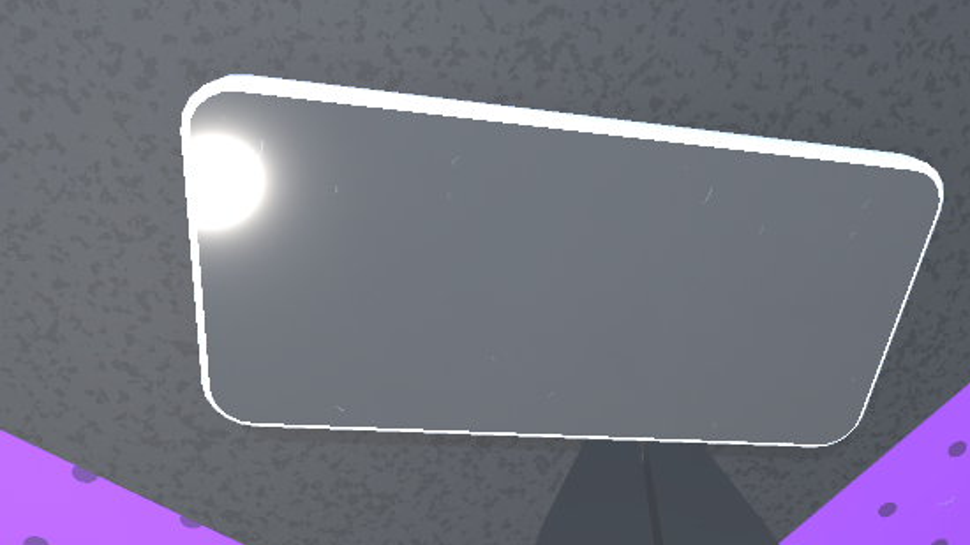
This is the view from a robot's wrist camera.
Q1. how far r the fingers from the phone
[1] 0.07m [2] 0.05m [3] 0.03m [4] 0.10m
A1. 1

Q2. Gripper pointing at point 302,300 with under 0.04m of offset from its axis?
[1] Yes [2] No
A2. 2

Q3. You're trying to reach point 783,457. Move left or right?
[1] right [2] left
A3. 1

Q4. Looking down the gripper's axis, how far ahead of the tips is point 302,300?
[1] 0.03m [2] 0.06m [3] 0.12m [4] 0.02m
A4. 2

